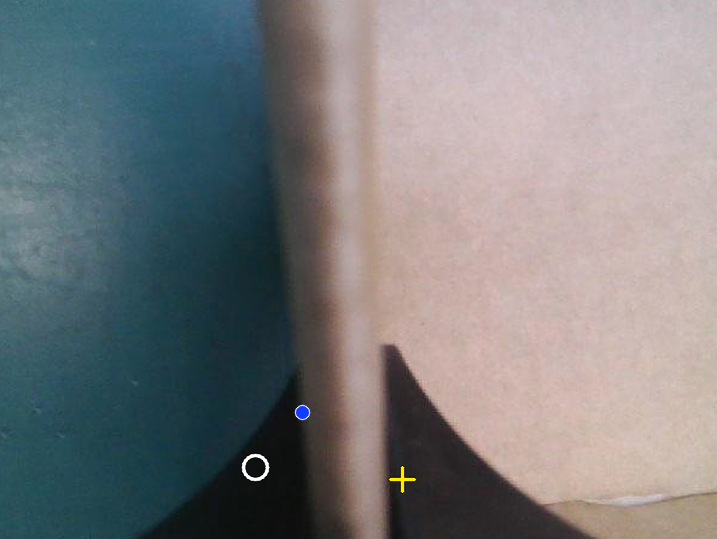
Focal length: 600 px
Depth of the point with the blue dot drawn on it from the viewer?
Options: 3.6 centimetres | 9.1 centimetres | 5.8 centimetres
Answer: 9.1 centimetres
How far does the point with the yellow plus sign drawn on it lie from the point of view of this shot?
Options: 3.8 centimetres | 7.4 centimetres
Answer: 7.4 centimetres
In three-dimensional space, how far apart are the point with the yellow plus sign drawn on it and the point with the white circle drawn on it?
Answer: 1.9 centimetres.
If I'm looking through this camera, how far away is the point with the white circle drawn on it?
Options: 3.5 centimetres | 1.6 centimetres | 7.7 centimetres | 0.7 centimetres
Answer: 7.7 centimetres
